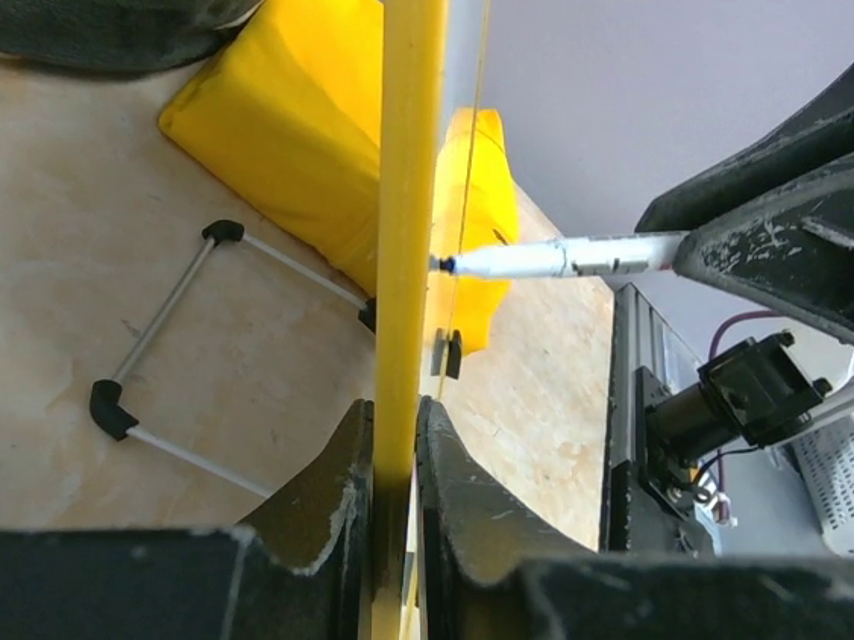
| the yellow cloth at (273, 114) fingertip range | 0.276 meters |
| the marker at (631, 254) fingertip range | 0.074 meters |
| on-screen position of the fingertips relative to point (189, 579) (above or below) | above |
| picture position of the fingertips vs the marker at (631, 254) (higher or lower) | lower |
